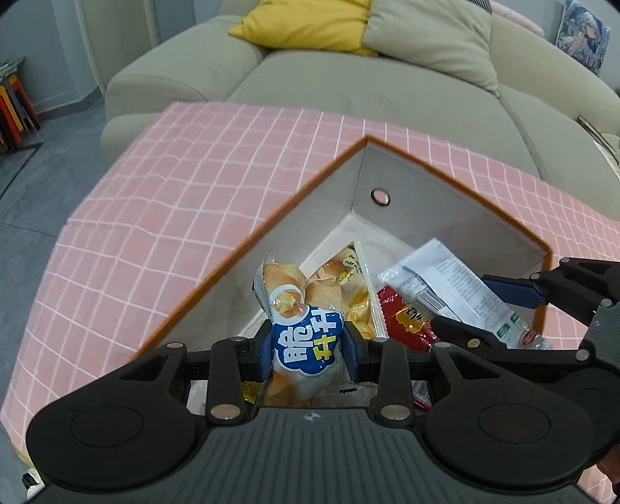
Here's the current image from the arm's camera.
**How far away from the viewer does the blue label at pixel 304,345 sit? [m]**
0.125 m

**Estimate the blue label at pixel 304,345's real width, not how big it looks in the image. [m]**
0.029 m

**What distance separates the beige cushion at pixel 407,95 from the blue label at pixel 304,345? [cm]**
59.7 cm

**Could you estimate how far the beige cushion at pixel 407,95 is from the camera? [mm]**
525 mm

